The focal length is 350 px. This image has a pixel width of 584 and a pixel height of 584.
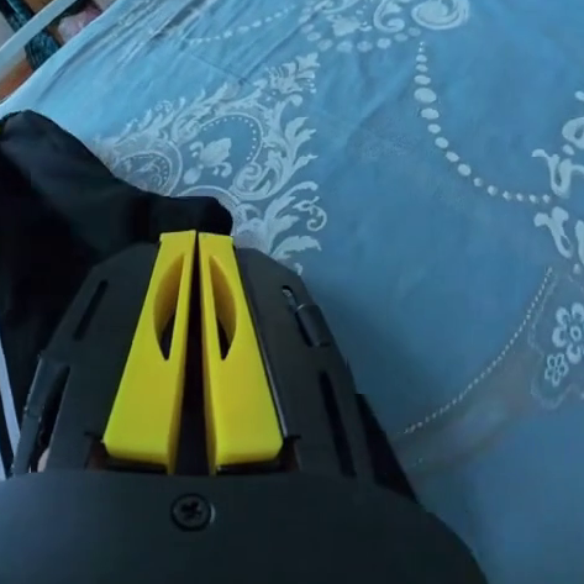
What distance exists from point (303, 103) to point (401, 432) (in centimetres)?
30.0

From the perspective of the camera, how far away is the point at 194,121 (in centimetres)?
34.5

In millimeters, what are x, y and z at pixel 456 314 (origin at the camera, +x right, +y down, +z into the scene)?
(113, 17, 230)

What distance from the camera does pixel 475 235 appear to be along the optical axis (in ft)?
0.80

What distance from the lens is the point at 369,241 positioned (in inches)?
10.23

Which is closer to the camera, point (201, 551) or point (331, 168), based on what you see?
point (201, 551)

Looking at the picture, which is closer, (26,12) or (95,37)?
(95,37)

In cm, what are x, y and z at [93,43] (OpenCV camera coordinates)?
(-37.8, -50.5, 49.9)

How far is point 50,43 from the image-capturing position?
1.46 meters

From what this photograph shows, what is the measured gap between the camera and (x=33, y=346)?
0.26 m

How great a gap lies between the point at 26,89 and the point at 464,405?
0.88m

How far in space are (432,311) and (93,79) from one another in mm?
599

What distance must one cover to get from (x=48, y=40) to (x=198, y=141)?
2.29 meters

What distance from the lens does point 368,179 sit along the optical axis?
27.7cm

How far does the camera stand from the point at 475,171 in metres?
0.26

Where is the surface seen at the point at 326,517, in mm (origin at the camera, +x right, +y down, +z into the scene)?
(8, 37, 53)

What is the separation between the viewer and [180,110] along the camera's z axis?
35.7 cm

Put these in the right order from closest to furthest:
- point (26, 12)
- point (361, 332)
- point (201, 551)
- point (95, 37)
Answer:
point (201, 551)
point (361, 332)
point (95, 37)
point (26, 12)

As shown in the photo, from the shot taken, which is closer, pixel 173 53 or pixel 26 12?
pixel 173 53

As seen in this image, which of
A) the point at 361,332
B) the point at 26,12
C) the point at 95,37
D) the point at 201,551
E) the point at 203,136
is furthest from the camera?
the point at 26,12

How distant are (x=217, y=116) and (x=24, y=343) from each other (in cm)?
31.4

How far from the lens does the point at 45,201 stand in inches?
11.41

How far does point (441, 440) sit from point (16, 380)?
1.144 ft
